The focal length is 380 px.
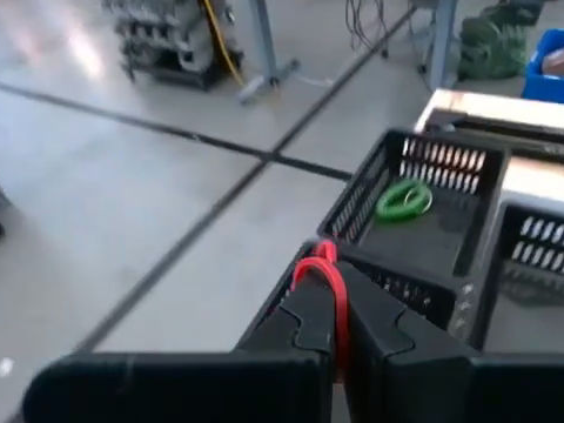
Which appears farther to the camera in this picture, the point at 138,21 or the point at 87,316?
the point at 138,21

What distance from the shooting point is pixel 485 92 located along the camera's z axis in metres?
2.161

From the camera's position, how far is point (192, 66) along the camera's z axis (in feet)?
8.994

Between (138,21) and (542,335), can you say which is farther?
(138,21)

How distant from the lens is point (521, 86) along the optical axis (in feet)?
7.040

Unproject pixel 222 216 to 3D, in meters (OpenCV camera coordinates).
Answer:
(-0.278, 0.025, 1.812)

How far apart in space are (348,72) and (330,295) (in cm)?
280.3

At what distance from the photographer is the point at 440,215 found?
348mm

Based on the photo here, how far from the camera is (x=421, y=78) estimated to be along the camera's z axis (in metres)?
2.452

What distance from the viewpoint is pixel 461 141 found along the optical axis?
1.113 ft

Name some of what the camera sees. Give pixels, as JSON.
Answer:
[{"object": "red rubber band", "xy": [341, 308]}, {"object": "mesh tray", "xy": [435, 223]}]

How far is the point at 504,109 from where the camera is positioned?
2.196 ft

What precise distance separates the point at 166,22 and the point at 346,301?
116.47 inches

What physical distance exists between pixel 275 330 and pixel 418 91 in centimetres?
255.7

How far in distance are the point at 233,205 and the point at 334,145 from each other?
2.147 ft

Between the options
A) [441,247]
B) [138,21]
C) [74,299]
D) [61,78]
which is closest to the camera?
[441,247]

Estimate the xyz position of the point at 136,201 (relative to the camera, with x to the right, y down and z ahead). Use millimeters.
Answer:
(-752, -51, 2008)

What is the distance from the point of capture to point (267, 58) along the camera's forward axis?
8.466 ft
